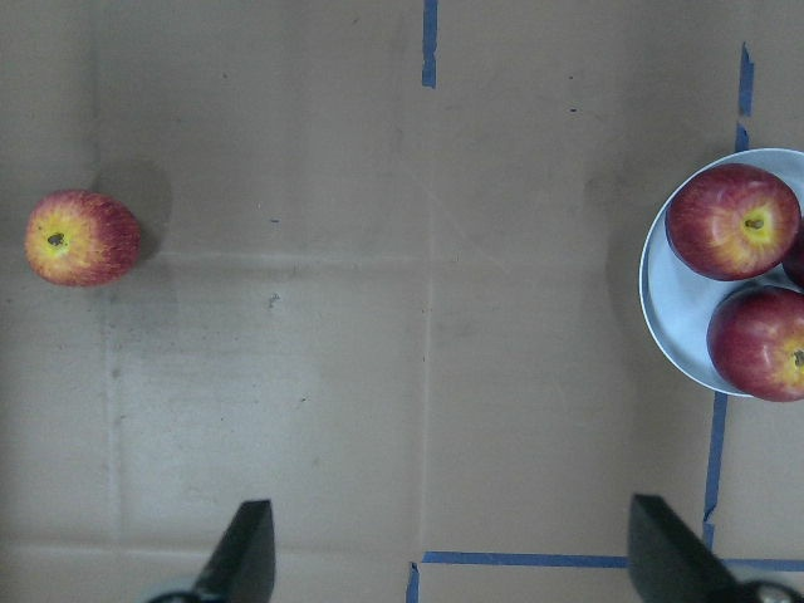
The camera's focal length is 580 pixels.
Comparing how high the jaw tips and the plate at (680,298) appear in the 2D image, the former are lower.
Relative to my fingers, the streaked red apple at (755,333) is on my right.
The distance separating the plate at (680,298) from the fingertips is 14 inches.
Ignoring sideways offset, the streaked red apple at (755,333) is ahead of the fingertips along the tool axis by 9 inches.
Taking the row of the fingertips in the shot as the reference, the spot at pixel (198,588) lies below it.
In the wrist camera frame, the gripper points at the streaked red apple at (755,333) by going up.
